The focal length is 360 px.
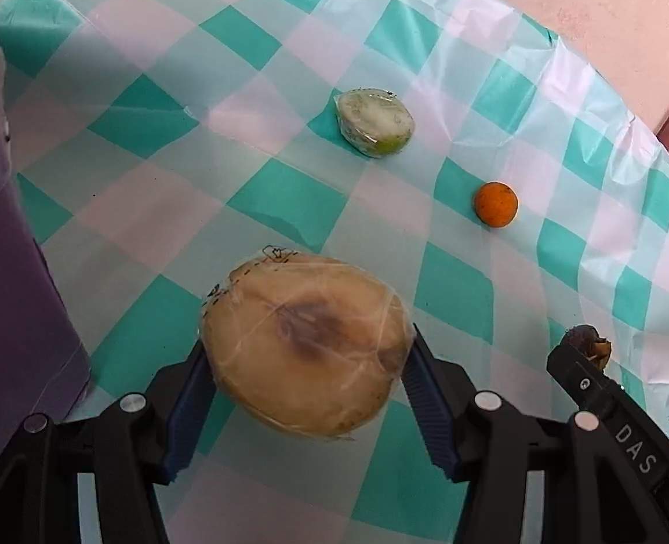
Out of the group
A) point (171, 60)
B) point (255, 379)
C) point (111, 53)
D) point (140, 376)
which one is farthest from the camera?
point (171, 60)

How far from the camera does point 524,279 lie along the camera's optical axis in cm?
25.0

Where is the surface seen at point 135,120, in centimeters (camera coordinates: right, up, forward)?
(-12.7, 9.5, 18.8)

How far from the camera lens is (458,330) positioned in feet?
0.63

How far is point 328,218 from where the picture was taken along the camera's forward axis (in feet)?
0.68

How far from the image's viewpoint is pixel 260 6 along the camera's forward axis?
0.24 meters

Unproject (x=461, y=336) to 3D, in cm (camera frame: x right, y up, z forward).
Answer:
(7.0, -3.7, 18.9)

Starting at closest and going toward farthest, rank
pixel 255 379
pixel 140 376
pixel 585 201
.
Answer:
pixel 255 379, pixel 140 376, pixel 585 201

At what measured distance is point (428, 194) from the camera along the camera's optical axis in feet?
0.88

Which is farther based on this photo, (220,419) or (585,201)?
(585,201)

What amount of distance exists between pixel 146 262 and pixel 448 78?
287mm

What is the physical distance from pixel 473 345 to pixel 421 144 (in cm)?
18.3

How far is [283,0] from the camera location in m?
0.25

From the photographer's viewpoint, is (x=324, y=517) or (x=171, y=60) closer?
(x=324, y=517)

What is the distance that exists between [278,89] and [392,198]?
0.11 meters

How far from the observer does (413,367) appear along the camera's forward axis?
0.10 m

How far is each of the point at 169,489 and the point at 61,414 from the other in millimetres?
44

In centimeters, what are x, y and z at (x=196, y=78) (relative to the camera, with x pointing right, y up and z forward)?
(-9.0, 12.6, 19.8)

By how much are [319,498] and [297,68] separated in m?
0.28

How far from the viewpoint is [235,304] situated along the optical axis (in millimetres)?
104

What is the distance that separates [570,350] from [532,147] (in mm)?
218

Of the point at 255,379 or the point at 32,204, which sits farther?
the point at 32,204

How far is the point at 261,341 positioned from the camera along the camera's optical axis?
0.322ft
